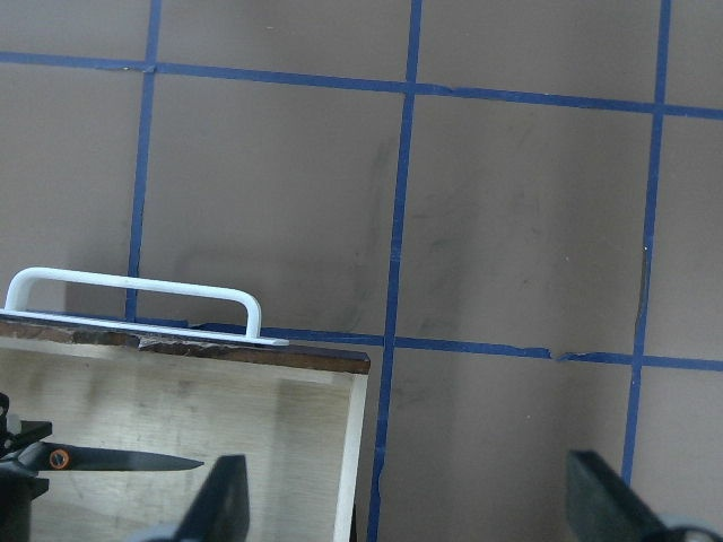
From where the fingers are now, what move reaches the handle at (18, 290)? Give all three directions. (in centimetres) Round it. Spell it out.
twenty-four centimetres to the left, then three centimetres up, then nineteen centimetres forward
How far ahead, along the approach direction, is the blade at (43, 456) from the gripper fingers in centimetres? Round it. Spell it out.
thirteen centimetres
Where's the blade at (43, 456) relative to the claw, left or right?
left
